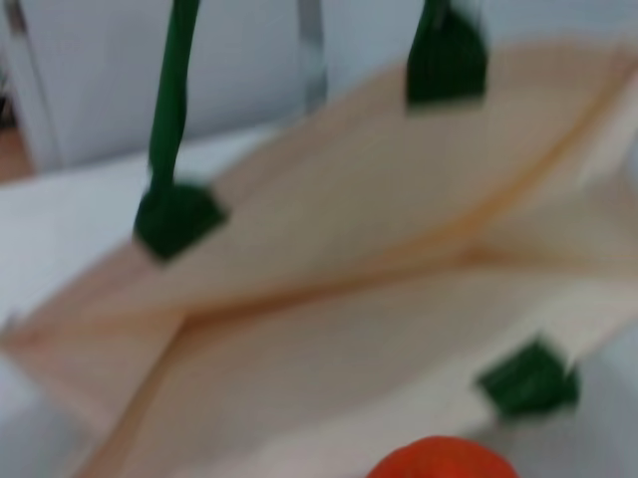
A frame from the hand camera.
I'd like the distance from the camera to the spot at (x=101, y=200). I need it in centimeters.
61.0 centimeters
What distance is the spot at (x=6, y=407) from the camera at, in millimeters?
385 millimeters
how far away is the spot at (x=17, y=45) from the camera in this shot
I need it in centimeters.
63.6 centimeters
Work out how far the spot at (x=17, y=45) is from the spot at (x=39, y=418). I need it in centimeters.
43.3 centimeters
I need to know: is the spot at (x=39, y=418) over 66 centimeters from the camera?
No
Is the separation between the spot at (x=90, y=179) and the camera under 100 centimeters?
Yes
